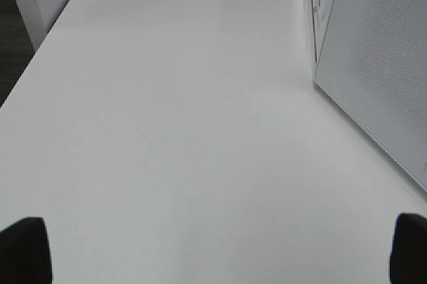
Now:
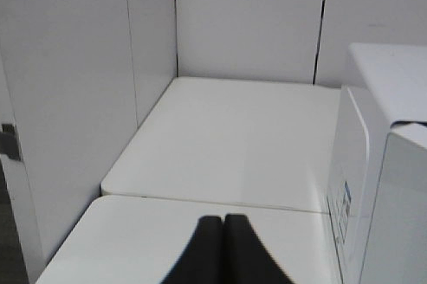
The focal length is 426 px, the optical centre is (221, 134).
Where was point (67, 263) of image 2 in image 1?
[67, 31]
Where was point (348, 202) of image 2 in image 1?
out of view
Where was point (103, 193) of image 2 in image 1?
out of view
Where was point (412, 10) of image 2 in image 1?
out of view
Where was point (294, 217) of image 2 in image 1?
out of view
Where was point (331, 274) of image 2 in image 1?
[306, 40]
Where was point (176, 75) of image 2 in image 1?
out of view
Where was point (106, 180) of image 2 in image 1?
out of view
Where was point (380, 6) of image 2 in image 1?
out of view
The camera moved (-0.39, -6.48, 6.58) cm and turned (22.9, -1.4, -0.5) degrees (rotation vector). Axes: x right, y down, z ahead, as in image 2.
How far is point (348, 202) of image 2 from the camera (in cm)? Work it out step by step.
Match in image 1: out of view, so can't triangulate
Estimated depth ≈ 50.7 cm
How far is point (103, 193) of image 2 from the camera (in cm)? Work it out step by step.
Match in image 1: out of view, so can't triangulate
Estimated depth ≈ 70.5 cm
